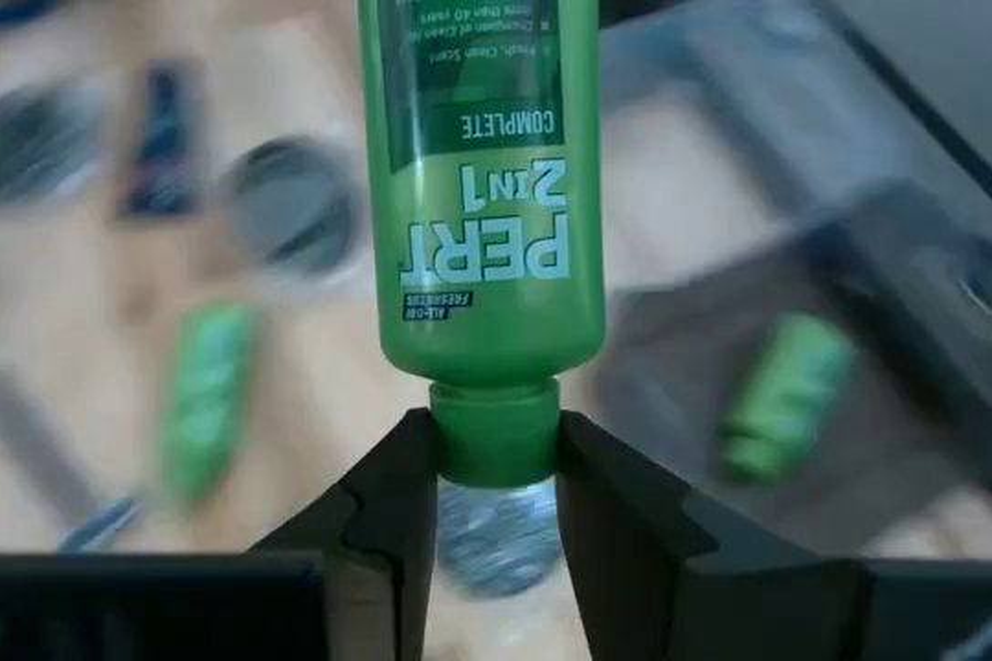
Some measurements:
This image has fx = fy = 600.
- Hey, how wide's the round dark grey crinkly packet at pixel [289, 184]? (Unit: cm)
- 8.1cm
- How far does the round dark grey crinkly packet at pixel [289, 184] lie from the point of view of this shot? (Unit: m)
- 0.386m
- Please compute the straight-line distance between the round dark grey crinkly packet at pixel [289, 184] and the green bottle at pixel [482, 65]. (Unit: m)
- 0.328m
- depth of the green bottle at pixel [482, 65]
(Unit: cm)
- 8.1cm
